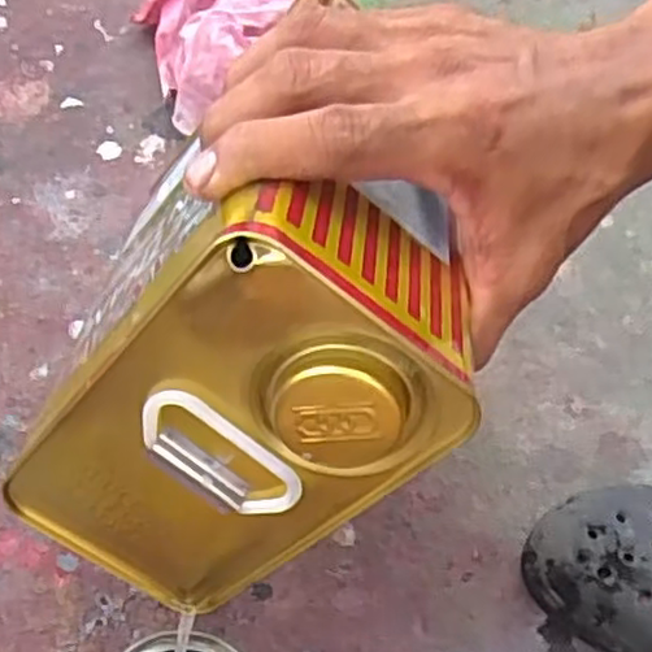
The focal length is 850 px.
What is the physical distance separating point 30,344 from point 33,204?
0.133 meters

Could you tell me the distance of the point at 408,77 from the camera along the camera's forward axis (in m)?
0.296

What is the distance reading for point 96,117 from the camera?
70.6 cm

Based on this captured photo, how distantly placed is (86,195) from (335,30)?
393mm

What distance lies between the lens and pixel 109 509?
315mm

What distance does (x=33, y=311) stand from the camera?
1.934 ft

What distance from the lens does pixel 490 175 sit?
0.297m

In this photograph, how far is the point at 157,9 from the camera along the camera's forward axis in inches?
30.16

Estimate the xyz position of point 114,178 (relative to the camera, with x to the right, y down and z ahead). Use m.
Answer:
(-0.169, -0.113, 0.668)

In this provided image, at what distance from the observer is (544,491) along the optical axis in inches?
21.83

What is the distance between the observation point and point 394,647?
1.587ft

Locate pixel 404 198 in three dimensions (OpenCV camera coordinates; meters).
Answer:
(0.025, -0.042, 0.309)

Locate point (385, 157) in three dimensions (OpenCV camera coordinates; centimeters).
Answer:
(1.6, -5.1, 28.0)

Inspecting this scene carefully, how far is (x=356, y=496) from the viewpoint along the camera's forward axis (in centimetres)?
30.1
